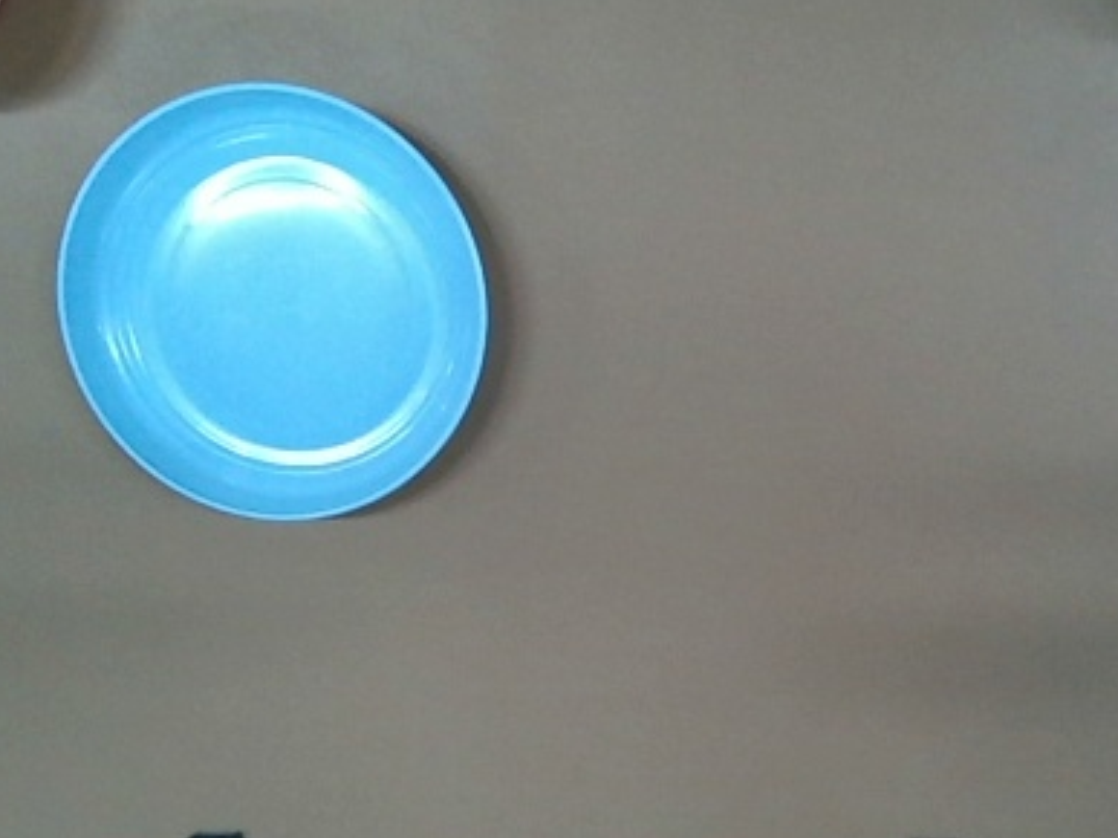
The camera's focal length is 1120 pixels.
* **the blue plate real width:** 19.7 cm
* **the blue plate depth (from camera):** 52.2 cm
